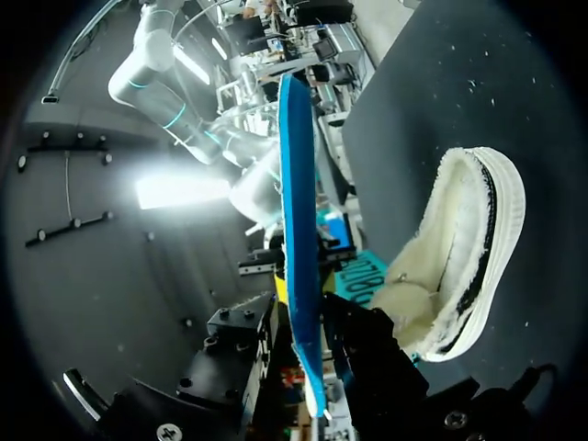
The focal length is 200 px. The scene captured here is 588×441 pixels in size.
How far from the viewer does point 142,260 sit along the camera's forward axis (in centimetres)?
184.4

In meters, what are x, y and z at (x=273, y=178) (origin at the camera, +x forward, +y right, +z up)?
(0.350, -0.048, 0.087)

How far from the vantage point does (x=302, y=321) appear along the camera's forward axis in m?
0.078

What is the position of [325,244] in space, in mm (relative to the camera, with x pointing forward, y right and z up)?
(258, 35, -25)

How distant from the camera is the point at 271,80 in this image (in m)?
1.609

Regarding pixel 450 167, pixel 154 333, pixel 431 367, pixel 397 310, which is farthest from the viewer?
pixel 154 333

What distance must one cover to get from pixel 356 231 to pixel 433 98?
1.267 m

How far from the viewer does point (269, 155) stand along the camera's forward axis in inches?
13.94

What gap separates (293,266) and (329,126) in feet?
4.300

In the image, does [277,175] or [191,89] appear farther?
[191,89]

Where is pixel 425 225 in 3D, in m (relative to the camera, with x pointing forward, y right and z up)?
(0.144, 0.110, 0.000)

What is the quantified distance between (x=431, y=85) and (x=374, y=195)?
340 mm

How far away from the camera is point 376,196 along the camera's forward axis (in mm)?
446

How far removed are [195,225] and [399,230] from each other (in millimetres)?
3319

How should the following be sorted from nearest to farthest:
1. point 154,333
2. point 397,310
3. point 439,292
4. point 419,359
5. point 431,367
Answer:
point 397,310
point 439,292
point 431,367
point 419,359
point 154,333

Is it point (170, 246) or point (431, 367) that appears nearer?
point (431, 367)

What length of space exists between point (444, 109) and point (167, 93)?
1.969 feet

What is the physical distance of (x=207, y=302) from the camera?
116.59 inches

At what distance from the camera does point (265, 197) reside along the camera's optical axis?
35.6 centimetres

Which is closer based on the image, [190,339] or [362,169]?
[362,169]

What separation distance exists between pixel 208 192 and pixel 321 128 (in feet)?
7.518

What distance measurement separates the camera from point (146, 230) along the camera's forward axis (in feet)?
6.476

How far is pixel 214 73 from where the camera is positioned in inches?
128.27
